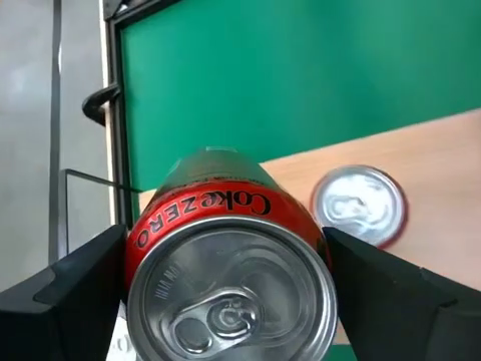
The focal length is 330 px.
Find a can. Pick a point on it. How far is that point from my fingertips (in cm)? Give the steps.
Where the fingertips would meet: at (225, 240), depth ≈ 11.0 cm
Can: at (230, 294), depth ≈ 7.7 cm
Ahead = object depth − fingertip depth = 7.7 − 11.0 = -3.3 cm
Right of the fingertips ≈ -0.2 cm
Down from the fingertips ≈ 0.7 cm
Distance = √(ahead² + right² + down²) = √((-3.3)² + (-0.2)² + 0.7²) = 3.4 cm
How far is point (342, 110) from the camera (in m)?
0.39
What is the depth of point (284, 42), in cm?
44.2
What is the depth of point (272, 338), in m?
0.08
